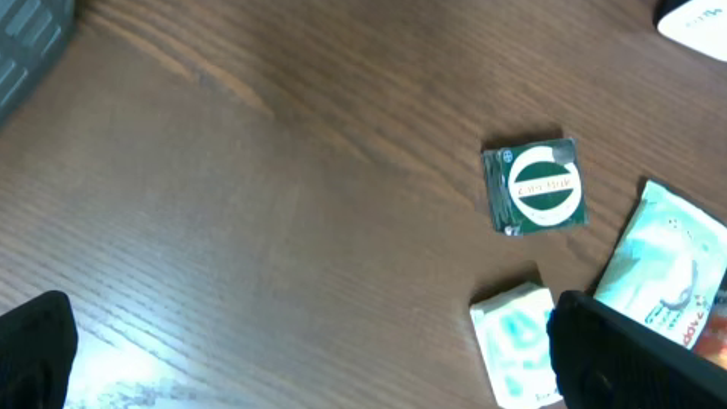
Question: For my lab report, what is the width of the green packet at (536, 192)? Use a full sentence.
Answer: The green packet at (536, 192) has a width of 6.6 centimeters.

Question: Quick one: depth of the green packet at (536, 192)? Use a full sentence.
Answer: In this image, the depth of the green packet at (536, 192) is roughly 34.5 centimeters.

